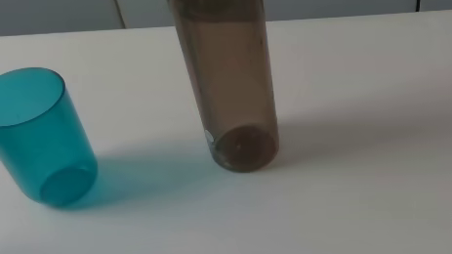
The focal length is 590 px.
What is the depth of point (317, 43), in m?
0.603
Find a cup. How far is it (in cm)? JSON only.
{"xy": [40, 136], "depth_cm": 42.7}
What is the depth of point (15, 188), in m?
0.486
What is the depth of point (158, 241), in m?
0.449
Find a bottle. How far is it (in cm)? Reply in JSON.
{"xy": [221, 62], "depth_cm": 41.2}
